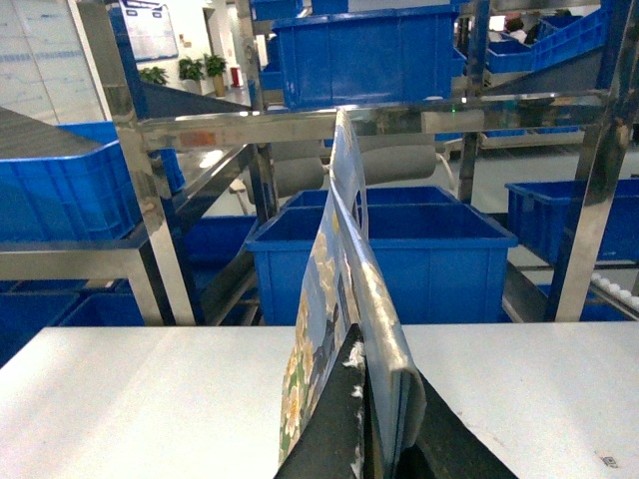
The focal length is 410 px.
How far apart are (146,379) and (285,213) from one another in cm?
51.9

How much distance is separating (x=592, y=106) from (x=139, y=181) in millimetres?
624

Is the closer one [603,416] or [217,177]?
[603,416]

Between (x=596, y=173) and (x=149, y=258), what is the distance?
690 mm

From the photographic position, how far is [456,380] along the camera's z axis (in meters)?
0.56

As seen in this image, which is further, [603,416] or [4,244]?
[4,244]

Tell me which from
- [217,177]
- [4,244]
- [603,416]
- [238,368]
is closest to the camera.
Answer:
[603,416]

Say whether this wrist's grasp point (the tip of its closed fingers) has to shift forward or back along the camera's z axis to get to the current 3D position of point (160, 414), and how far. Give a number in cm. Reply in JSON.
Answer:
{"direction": "forward", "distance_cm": 44.5}

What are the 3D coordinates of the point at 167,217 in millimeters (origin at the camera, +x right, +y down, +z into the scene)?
(-256, -49, 633)

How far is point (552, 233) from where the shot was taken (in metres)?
1.03

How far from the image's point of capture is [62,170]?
667mm

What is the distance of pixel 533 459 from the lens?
45.2cm

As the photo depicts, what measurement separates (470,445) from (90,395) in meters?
0.67

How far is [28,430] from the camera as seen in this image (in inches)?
21.20

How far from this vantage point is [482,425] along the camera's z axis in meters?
0.50

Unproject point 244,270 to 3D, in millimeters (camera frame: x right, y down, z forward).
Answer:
(-233, 61, 1091)

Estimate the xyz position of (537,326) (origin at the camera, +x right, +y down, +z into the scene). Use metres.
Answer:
(0.327, 0.124, 0.634)

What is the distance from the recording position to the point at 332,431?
0.212ft

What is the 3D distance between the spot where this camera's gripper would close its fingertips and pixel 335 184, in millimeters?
50

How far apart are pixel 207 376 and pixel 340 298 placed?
0.54 m

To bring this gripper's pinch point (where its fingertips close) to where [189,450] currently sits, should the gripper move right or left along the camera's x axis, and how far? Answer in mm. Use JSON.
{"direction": "left", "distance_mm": 182}

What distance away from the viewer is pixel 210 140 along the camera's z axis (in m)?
0.56

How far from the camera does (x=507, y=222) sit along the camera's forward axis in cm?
130.4

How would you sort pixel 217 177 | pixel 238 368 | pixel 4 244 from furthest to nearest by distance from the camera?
pixel 217 177, pixel 4 244, pixel 238 368

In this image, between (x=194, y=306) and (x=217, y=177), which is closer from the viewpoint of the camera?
(x=194, y=306)

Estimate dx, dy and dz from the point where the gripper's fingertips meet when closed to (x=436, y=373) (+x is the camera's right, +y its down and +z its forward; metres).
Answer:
(0.143, 0.157, 0.474)

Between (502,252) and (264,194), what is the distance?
33.76 inches
